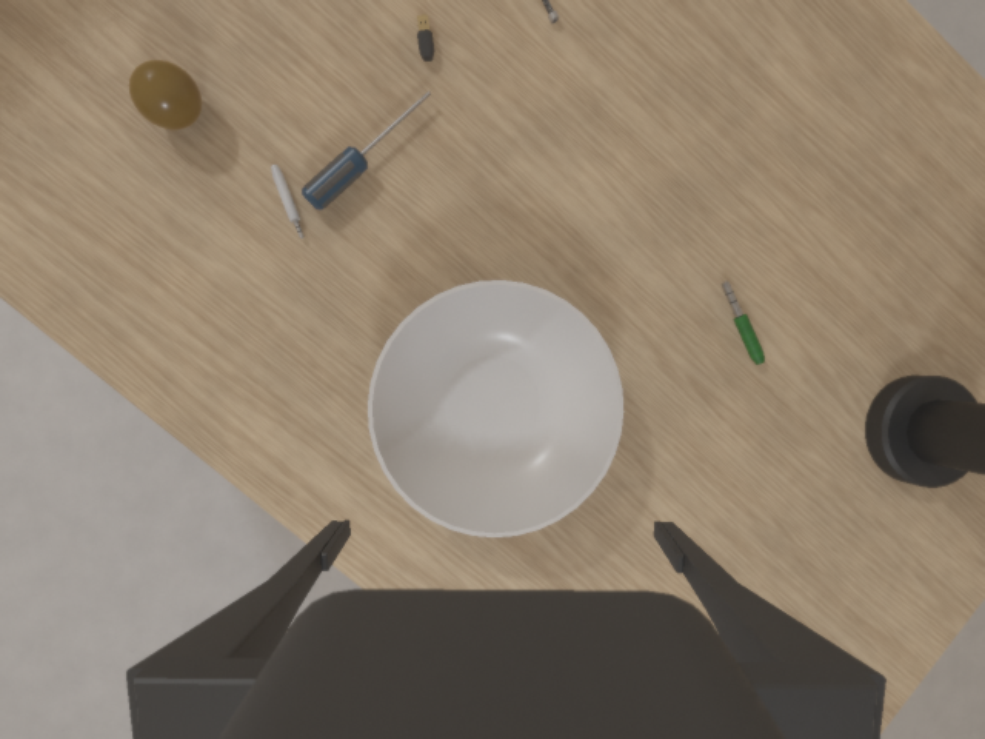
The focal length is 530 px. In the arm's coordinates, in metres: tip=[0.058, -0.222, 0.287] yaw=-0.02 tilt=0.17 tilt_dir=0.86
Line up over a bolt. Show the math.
Bolt: pixel (550, 11)
Spot straight below the gripper: (466, 431)
Gap right in the picture ≈ 0.064 m
Gap up in the picture ≈ 0.320 m
Picture right, in the arm's axes = (cos(yaw), sin(yaw)) = (cos(-0.02), sin(-0.02)) = (1.000, -0.020)
Picture up, in the arm's axes = (-sin(yaw), cos(yaw)) = (0.020, 1.000)
Move = gap right × picture right + gap up × picture up = 0.064 × (1.000, -0.020) + 0.320 × (0.020, 1.000) = (0.070, 0.319) m
New position = tip + move = (0.058, -0.222) + (0.070, 0.319) = (0.128, 0.097) m
Distance to move = √(0.070² + 0.319²) = 0.327 m
Lined up to begin with (within 0.02 m)? 0.327 ≥ 0.02, so no
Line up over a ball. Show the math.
Ball: pixel (165, 94)
Spot straight below the gripper: (466, 431)
Gap right in the picture ≈ -0.199 m
Gap up in the picture ≈ 0.227 m
Picture right, in the arm's axes = (cos(yaw), sin(yaw)) = (cos(-0.02), sin(-0.02)) = (1.000, -0.020)
Picture up, in the arm's axes = (-sin(yaw), cos(yaw)) = (0.020, 1.000)
Move = gap right × picture right + gap up × picture up = -0.199 × (1.000, -0.020) + 0.227 × (0.020, 1.000) = (-0.194, 0.231) m
New position = tip + move = (0.058, -0.222) + (-0.194, 0.231) = (-0.136, 0.009) m
Distance to move = √((-0.194)² + 0.231²) = 0.302 m
Lined up to begin with (within 0.02 m)? 0.302 ≥ 0.02, so no
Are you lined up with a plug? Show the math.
Plug: pixel (287, 197)
Spot straight below the gripper: (466, 431)
Gap right in the picture ≈ -0.130 m
Gap up in the picture ≈ 0.172 m
Picture right, in the arm's axes = (cos(yaw), sin(yaw)) = (cos(-0.02), sin(-0.02)) = (1.000, -0.020)
Picture up, in the arm's axes = (-sin(yaw), cos(yaw)) = (0.020, 1.000)
Move = gap right × picture right + gap up × picture up = -0.130 × (1.000, -0.020) + 0.172 × (0.020, 1.000) = (-0.127, 0.175) m
New position = tip + move = (0.058, -0.222) + (-0.127, 0.175) = (-0.069, -0.047) m
Distance to move = √((-0.127)² + 0.175²) = 0.216 m
Lined up (within 0.02 m)? 0.216 ≥ 0.02, so no
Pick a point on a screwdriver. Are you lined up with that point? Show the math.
Screwdriver: pixel (345, 168)
Spot straight below the gripper: (466, 431)
Gap right in the picture ≈ -0.087 m
Gap up in the picture ≈ 0.190 m
Picture right, in the arm's axes = (cos(yaw), sin(yaw)) = (cos(-0.02), sin(-0.02)) = (1.000, -0.020)
Picture up, in the arm's axes = (-sin(yaw), cos(yaw)) = (0.020, 1.000)
Move = gap right × picture right + gap up × picture up = -0.087 × (1.000, -0.020) + 0.190 × (0.020, 1.000) = (-0.083, 0.192) m
New position = tip + move = (0.058, -0.222) + (-0.083, 0.192) = (-0.025, -0.030) m
Distance to move = √((-0.083)² + 0.192²) = 0.209 m
Lined up (within 0.02 m)? 0.209 ≥ 0.02, so no
